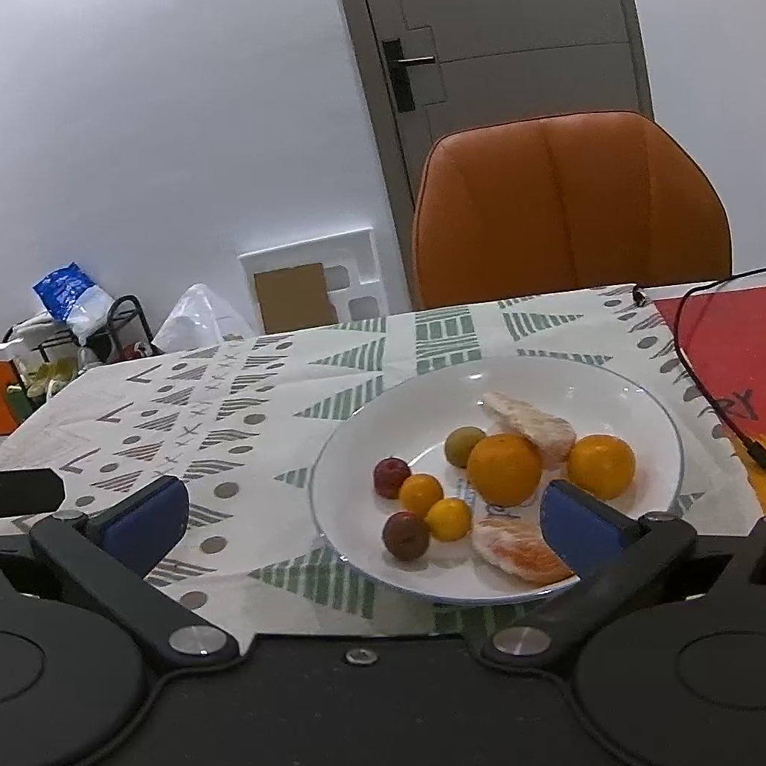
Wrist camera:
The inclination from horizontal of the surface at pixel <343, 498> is 45 degrees.
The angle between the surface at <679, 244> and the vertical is 16 degrees.
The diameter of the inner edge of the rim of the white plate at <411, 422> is 7.6 inches.
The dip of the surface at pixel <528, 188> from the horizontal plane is 70 degrees.
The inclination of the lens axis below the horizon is 30 degrees.
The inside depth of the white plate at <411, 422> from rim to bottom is 1.4 inches.
